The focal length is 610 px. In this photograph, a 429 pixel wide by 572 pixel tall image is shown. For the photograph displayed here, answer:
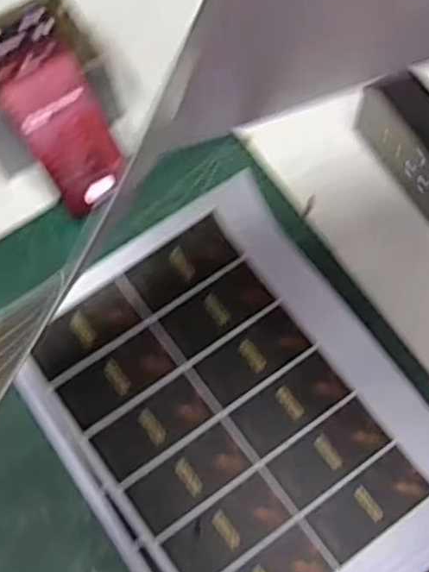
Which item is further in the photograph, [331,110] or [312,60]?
[331,110]

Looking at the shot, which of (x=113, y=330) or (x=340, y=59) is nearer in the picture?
(x=113, y=330)

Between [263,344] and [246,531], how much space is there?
5.80 inches

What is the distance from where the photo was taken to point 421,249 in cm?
57.3

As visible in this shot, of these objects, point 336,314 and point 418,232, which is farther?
point 418,232

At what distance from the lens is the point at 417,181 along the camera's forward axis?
571 millimetres

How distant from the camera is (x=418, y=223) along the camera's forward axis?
585 millimetres

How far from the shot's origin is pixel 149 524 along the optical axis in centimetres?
43.7

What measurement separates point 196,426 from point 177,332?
0.08m

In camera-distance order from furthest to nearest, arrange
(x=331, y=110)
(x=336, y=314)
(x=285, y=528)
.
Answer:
(x=331, y=110), (x=336, y=314), (x=285, y=528)

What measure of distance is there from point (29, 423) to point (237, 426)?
7.27 inches

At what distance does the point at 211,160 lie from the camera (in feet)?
2.07

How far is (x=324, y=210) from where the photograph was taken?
60.5 centimetres

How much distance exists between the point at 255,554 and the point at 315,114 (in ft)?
1.43

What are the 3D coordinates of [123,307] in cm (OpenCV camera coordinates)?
(-7.4, 1.9, 50.5)

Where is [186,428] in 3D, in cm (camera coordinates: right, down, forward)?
(-2.2, 11.1, 46.5)

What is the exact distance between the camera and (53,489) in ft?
1.66

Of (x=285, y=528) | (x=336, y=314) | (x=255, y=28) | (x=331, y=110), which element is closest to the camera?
(x=285, y=528)

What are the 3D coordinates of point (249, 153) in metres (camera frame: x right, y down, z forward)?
(0.036, -0.128, 0.631)

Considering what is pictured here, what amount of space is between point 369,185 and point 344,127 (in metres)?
0.07

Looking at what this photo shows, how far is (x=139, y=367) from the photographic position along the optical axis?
1.592ft

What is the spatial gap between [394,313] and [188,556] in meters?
0.28

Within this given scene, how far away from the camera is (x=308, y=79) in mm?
576
